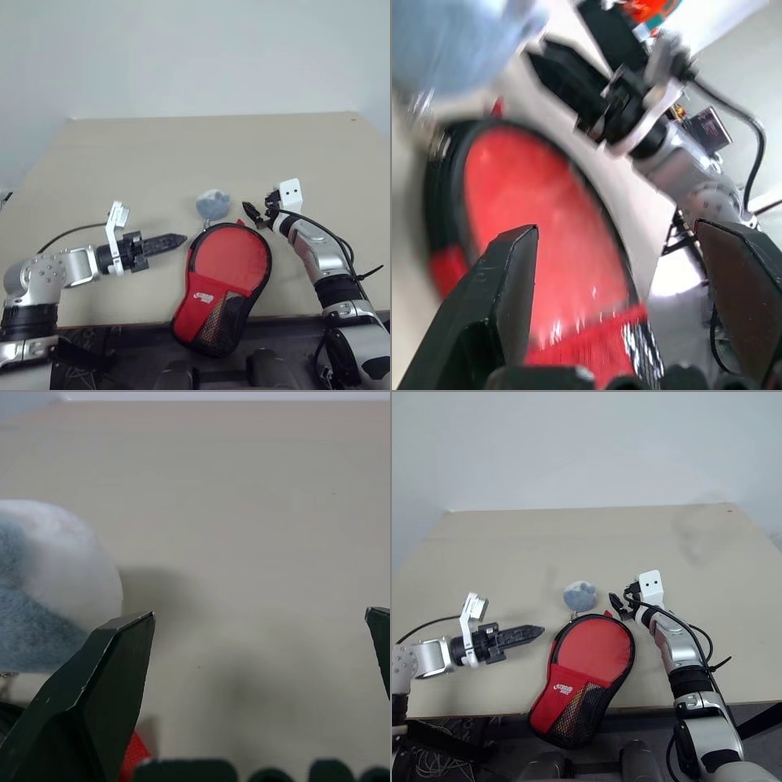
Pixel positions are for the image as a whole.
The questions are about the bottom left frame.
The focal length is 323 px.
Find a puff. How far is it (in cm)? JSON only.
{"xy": [33, 596], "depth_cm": 11.0}
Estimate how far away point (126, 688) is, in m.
0.076
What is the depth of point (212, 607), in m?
0.175
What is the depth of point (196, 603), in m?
0.179
